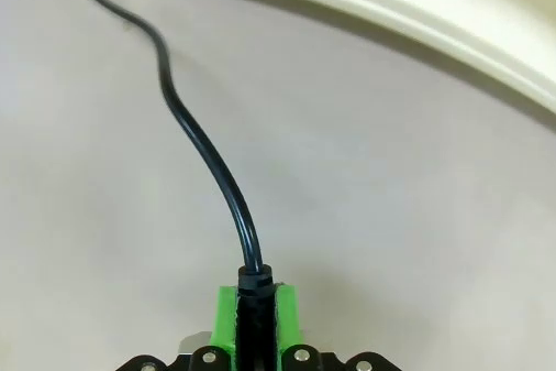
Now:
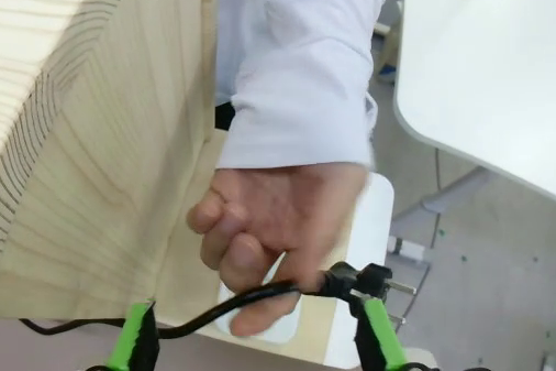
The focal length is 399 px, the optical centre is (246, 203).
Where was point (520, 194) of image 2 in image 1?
out of view
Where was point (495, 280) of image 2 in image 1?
out of view
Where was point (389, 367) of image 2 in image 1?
on the gripper
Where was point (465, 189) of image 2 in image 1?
out of view
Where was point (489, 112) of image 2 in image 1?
out of view
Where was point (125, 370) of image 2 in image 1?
on the gripper
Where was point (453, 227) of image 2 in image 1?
out of view
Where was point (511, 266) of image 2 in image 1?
out of view
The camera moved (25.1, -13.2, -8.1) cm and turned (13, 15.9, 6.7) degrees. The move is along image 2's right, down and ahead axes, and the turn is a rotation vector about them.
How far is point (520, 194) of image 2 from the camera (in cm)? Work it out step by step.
In image 1: out of view, so can't triangulate
Depth ~ 147.8 cm
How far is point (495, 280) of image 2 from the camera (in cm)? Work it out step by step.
In image 1: out of view, so can't triangulate
Depth ~ 135.7 cm
